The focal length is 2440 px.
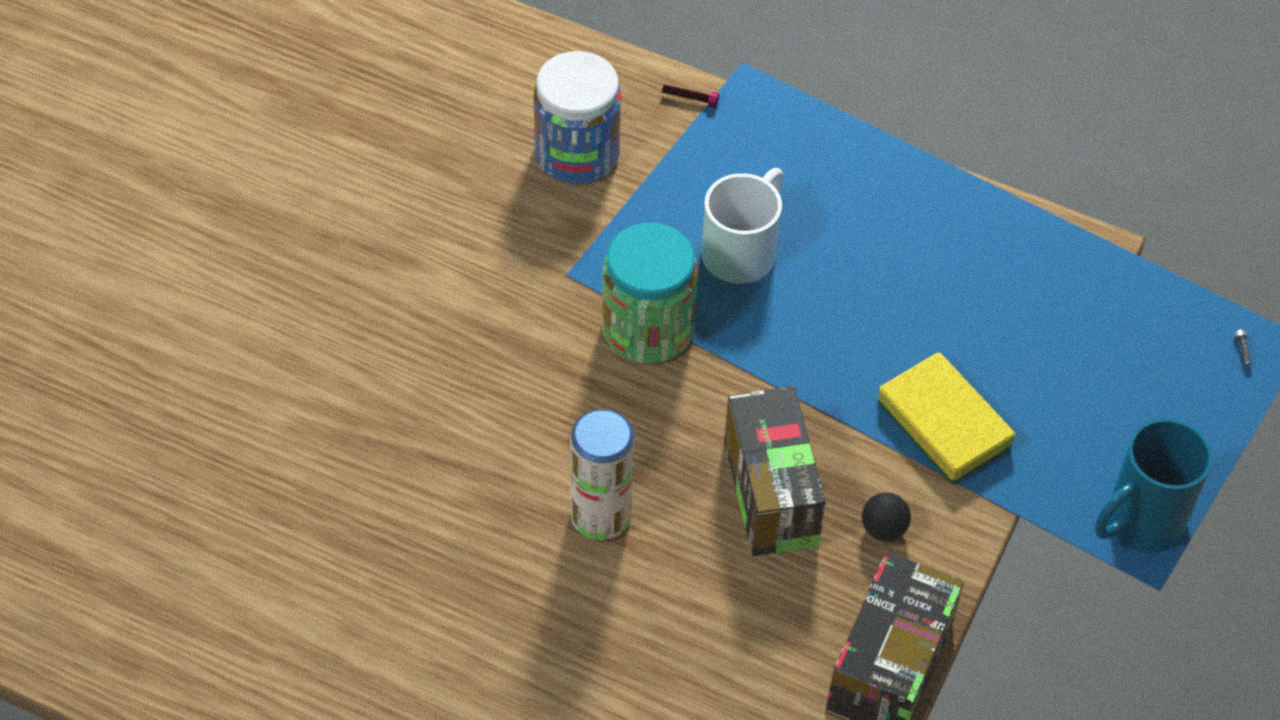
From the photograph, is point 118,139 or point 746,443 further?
point 118,139

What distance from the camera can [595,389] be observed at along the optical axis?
2.22 m

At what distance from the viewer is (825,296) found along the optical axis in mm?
2281

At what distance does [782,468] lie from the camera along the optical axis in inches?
82.09

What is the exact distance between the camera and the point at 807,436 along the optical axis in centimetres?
210.4

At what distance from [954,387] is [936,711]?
0.98 m

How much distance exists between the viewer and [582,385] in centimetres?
221.9

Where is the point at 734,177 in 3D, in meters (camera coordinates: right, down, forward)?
(0.088, -0.169, 2.263)

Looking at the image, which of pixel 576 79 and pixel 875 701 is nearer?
pixel 875 701

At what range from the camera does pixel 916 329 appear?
2.26m

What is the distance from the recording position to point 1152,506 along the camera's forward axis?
2071mm

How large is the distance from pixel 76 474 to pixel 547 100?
54.7 cm

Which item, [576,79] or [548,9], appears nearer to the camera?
[576,79]

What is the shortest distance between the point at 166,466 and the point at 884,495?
632mm

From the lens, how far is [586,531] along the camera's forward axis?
6.941 ft

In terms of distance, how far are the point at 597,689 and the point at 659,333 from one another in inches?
13.27

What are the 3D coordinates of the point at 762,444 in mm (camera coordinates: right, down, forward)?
(105, 73, 2099)
